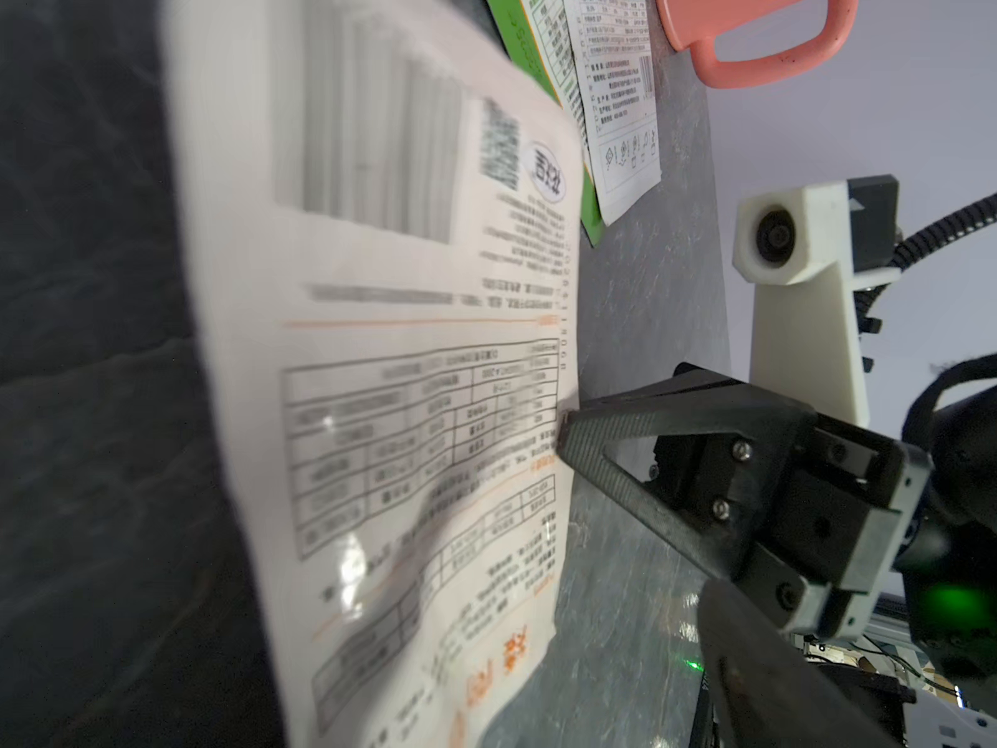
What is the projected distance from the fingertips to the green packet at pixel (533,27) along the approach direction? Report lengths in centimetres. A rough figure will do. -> About 11 centimetres.
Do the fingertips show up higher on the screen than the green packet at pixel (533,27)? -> No.
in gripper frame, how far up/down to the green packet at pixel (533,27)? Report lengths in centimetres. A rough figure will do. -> 12 centimetres up.
